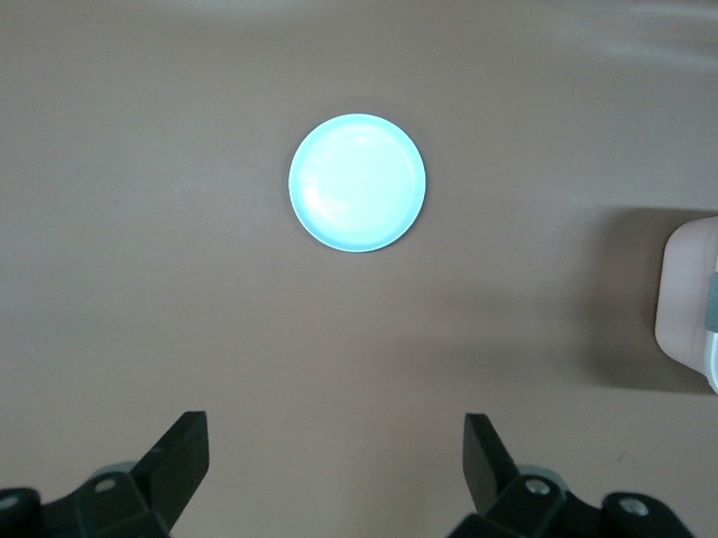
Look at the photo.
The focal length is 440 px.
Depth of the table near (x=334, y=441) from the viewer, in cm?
63.8 cm

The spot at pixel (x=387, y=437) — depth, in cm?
63.5 cm

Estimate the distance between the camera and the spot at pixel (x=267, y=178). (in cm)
60.8 cm

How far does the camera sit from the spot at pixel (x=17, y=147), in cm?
61.4 cm

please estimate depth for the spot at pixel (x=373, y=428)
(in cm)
63.4 cm

